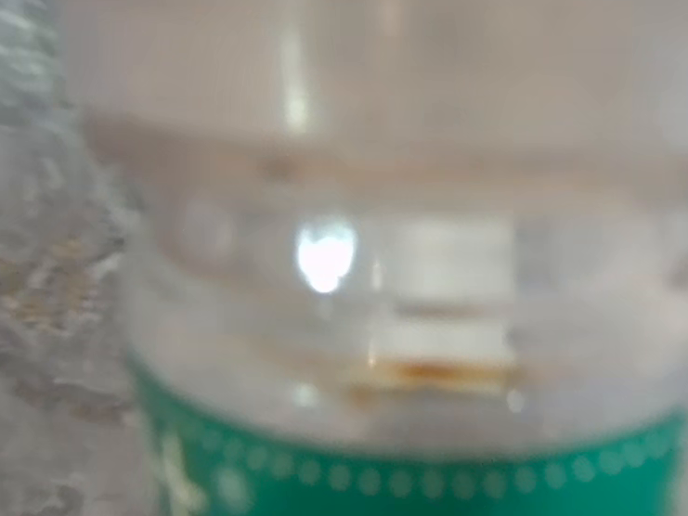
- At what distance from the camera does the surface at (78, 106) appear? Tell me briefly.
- Around 8.5 centimetres.
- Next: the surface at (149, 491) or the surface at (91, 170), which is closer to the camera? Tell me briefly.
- I'd say the surface at (91, 170).
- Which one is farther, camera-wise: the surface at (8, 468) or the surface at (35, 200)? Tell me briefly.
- That's the surface at (8, 468).
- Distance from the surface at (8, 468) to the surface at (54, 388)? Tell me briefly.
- approx 2.0 centimetres
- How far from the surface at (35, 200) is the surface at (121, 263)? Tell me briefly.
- Just about 1.3 centimetres.
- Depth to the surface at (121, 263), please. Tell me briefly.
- 9.3 centimetres.
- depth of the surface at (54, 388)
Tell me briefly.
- 10.4 centimetres, roughly.
